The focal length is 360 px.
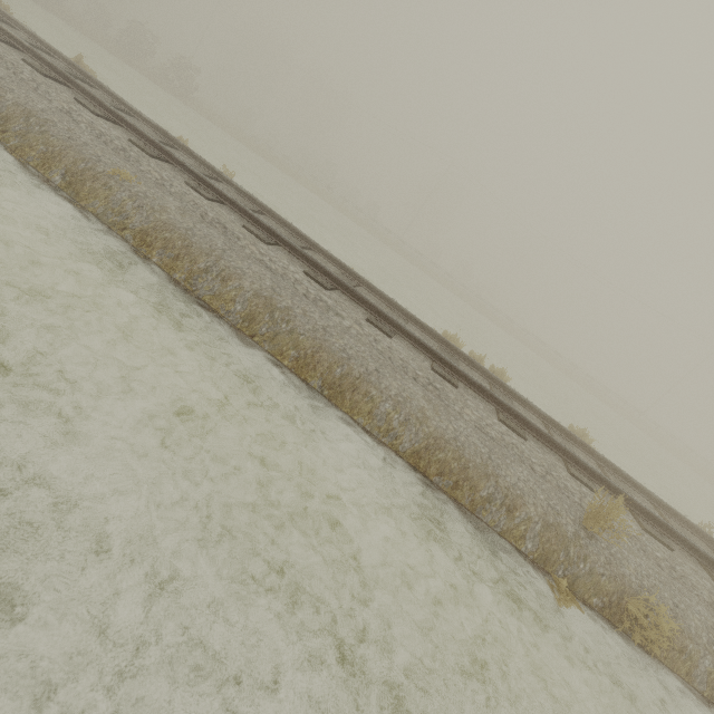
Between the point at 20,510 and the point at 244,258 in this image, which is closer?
the point at 20,510

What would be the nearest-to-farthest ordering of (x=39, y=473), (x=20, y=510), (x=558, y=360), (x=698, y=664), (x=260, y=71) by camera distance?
1. (x=20, y=510)
2. (x=39, y=473)
3. (x=698, y=664)
4. (x=558, y=360)
5. (x=260, y=71)

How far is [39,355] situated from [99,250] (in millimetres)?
2174

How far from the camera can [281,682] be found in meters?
2.52

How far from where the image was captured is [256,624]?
2721mm

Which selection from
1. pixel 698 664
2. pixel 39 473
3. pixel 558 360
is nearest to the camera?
pixel 39 473

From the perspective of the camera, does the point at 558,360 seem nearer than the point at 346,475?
No

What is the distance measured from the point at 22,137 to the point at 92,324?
3.68 m

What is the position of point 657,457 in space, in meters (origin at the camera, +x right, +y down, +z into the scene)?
(21.09, 7.08, 25.05)

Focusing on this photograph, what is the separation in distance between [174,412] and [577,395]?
31805 millimetres

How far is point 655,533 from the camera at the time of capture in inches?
229

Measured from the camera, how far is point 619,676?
4.24 meters

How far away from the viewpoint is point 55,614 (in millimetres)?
2148

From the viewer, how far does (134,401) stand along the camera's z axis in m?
3.72

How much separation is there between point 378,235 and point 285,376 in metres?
33.0

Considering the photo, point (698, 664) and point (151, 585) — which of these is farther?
point (698, 664)

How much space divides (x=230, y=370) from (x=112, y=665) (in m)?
3.09

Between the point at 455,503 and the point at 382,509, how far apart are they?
3.27 ft

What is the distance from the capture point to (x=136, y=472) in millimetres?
3129

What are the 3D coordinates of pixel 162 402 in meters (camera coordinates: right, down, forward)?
(-2.14, 0.50, 3.93)
